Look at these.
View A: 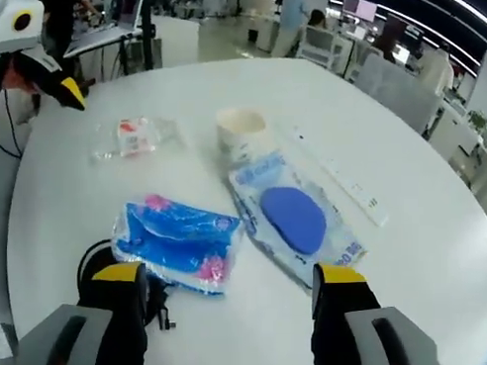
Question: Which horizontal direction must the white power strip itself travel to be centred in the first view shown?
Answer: left

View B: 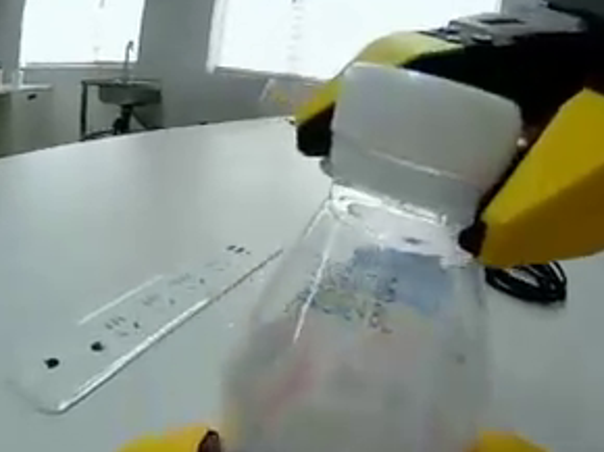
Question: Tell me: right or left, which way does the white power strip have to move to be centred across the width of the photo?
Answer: right

